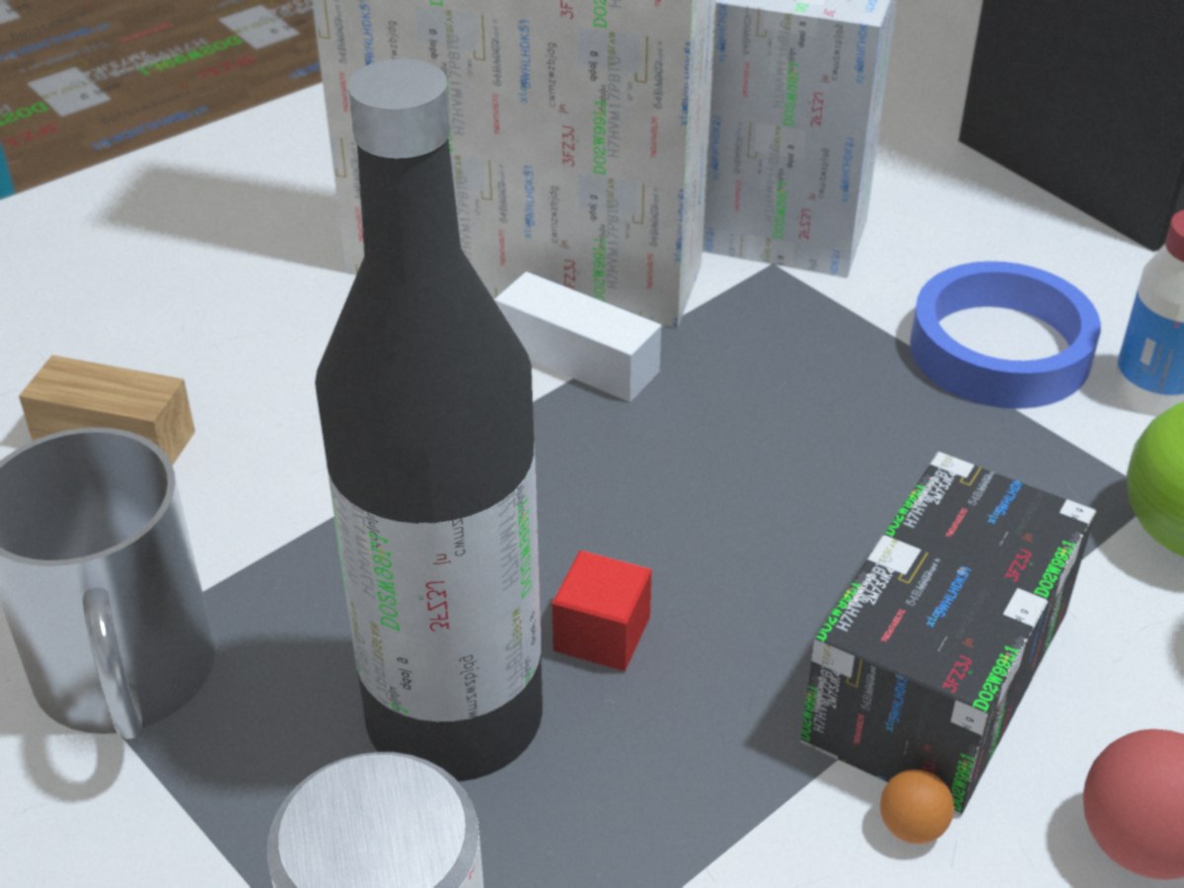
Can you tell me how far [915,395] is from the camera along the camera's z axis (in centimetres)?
85.2

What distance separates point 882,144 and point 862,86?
190 mm

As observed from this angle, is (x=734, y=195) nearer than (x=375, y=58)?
No

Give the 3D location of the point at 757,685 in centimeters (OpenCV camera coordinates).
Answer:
(7.2, 10.4, 70.9)

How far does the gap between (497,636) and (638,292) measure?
310 millimetres

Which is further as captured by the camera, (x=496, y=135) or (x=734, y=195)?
(x=734, y=195)

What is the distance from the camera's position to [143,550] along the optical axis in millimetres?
637

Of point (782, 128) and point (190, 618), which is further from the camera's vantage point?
point (782, 128)

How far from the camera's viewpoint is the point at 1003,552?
67.5 centimetres

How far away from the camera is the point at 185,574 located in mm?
671

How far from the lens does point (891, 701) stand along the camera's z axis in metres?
0.639

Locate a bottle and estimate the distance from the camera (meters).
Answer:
[430, 455], 0.549 meters

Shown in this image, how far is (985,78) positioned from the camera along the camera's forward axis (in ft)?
3.263

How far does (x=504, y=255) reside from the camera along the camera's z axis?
35.10 inches

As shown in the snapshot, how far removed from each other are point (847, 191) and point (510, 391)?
0.390 meters

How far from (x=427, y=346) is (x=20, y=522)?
0.804 feet

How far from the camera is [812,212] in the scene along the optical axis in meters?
0.906

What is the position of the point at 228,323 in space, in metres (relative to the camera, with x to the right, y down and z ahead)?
(-0.199, -0.066, 0.898)
